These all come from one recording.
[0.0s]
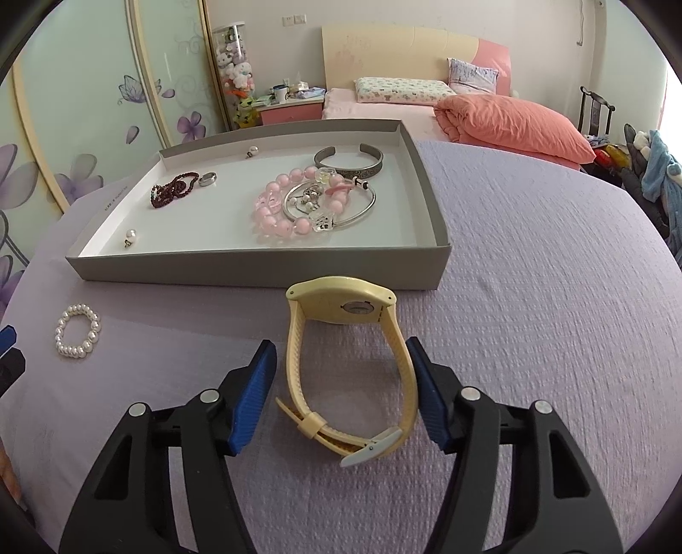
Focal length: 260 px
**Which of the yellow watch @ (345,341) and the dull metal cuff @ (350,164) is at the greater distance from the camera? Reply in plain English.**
Of the yellow watch @ (345,341) and the dull metal cuff @ (350,164), the camera is farther from the dull metal cuff.

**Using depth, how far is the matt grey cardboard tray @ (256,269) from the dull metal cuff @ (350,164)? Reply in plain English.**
The distance of the matt grey cardboard tray @ (256,269) from the dull metal cuff @ (350,164) is about 157 mm.

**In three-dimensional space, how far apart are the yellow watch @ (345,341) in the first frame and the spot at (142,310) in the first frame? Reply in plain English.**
A string stretched from the yellow watch @ (345,341) in the first frame to the spot at (142,310) in the first frame would measure 146 mm.

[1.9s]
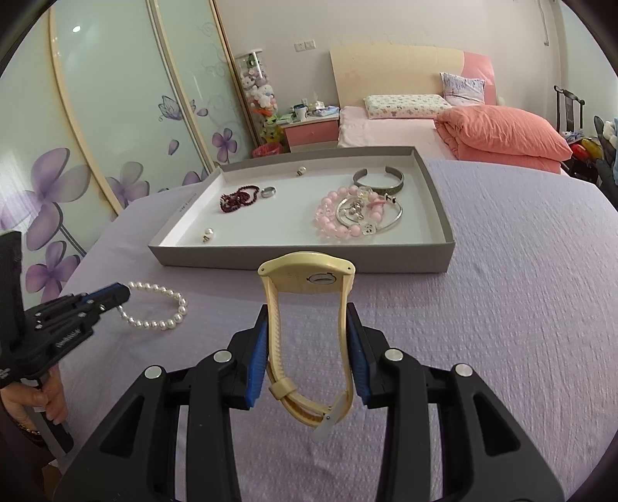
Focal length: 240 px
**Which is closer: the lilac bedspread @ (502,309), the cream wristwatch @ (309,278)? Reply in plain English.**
Of the lilac bedspread @ (502,309) and the cream wristwatch @ (309,278), the one in front from the camera's view is the cream wristwatch.

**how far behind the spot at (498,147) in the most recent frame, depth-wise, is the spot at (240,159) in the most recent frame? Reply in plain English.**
Depth-wise, the spot at (240,159) in the most recent frame exceeds the spot at (498,147) in the most recent frame by 1218 mm.

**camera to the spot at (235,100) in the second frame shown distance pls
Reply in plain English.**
The estimated depth of the spot at (235,100) in the second frame shown from the camera is 1774 mm.

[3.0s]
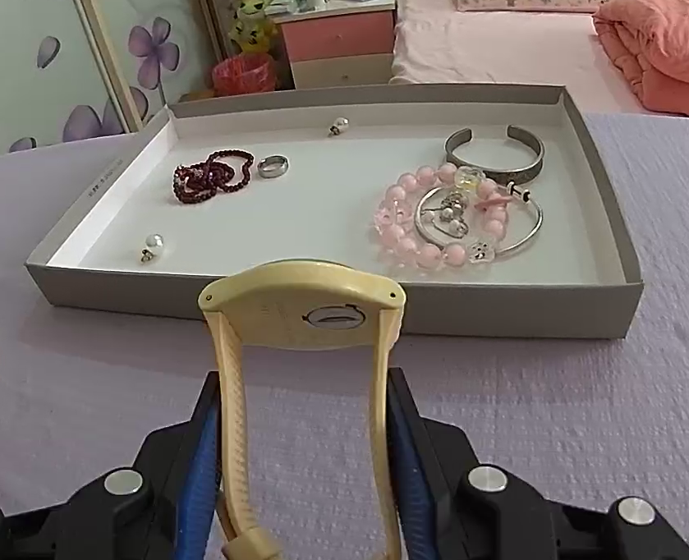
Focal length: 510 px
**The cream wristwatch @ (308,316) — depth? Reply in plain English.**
Along the camera's viewing axis, the cream wristwatch @ (308,316) is 115 mm out.

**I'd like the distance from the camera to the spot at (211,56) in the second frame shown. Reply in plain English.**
The spot at (211,56) in the second frame shown appears at a camera distance of 1334 mm.

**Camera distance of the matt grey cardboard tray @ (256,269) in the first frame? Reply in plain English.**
The matt grey cardboard tray @ (256,269) in the first frame lies at roughly 136 mm from the camera.

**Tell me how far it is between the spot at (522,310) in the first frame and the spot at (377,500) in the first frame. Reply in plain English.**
Between the spot at (522,310) in the first frame and the spot at (377,500) in the first frame, the distance is 132 mm.

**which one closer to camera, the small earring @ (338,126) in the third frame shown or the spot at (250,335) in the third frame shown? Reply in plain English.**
Out of the small earring @ (338,126) in the third frame shown and the spot at (250,335) in the third frame shown, closest to the camera is the spot at (250,335) in the third frame shown.

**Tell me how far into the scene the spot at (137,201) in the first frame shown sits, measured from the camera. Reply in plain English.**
The distance between the lens and the spot at (137,201) in the first frame shown is 248 mm.

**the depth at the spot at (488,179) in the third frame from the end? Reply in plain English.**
The image puts the spot at (488,179) in the third frame from the end at a depth of 226 mm.

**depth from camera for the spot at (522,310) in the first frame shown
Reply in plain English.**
From the lens, the spot at (522,310) in the first frame shown is about 133 mm away.

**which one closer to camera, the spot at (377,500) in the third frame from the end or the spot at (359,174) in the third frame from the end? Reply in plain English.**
Measured from the camera, the closer of the spot at (377,500) in the third frame from the end and the spot at (359,174) in the third frame from the end is the spot at (377,500) in the third frame from the end.

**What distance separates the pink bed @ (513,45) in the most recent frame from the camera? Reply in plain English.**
The depth at the pink bed @ (513,45) in the most recent frame is 1243 mm.

